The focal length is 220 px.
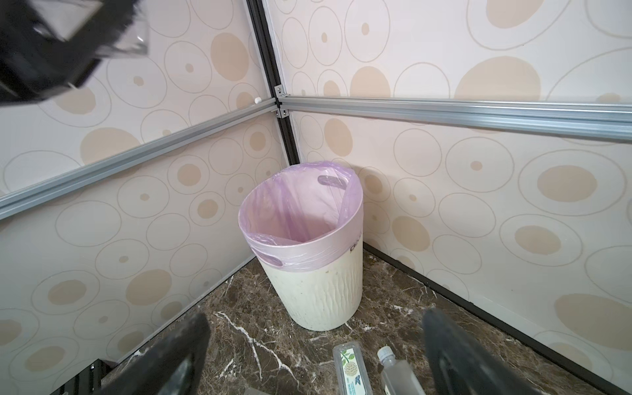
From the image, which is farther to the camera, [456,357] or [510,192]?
[510,192]

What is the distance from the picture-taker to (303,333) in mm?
539

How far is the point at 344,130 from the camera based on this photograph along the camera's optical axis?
593mm

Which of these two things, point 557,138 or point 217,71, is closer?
point 557,138

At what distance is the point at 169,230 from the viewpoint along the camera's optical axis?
0.612m

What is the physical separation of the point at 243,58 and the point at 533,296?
85.7 centimetres

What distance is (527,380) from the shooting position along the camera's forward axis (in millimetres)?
403

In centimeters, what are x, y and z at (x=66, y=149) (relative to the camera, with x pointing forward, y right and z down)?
(43.9, -49.6, -8.6)

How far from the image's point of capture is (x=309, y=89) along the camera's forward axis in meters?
0.612

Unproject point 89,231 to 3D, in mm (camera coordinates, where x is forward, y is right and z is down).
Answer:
(499, -514, 77)

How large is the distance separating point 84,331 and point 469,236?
937mm

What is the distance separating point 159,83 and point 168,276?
0.487 metres

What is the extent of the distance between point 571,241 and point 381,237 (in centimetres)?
40.3

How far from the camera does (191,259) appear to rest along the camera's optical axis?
0.677m

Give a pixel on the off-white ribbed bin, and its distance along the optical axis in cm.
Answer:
(321, 297), 44.6 cm

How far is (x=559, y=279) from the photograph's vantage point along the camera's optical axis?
39.0 centimetres

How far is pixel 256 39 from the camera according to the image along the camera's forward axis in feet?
2.038

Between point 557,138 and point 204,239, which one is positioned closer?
point 557,138
